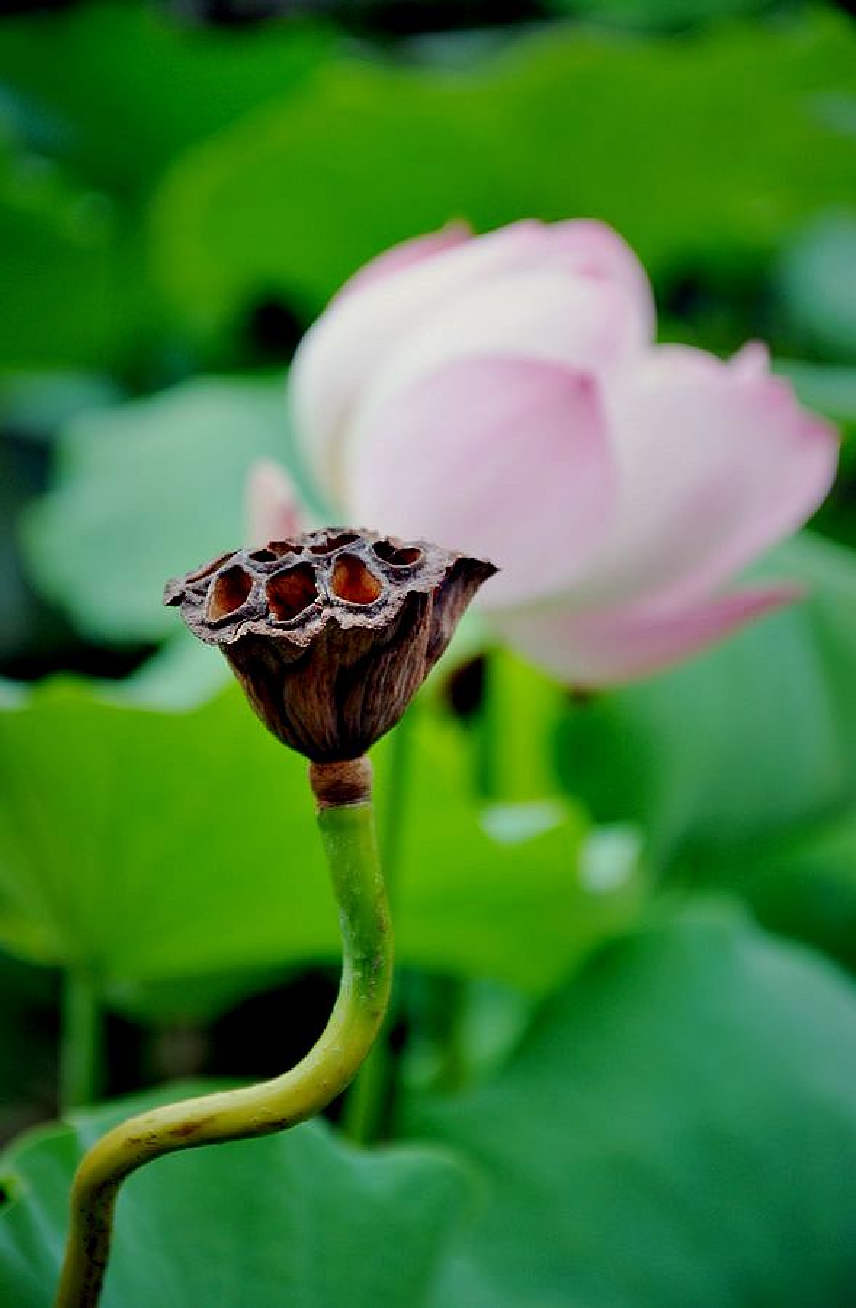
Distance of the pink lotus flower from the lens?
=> approximately 729 mm
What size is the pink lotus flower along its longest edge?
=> approximately 184 mm
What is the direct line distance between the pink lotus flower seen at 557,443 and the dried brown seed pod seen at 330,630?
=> approximately 265 mm
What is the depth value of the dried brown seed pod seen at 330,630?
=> approximately 480 mm
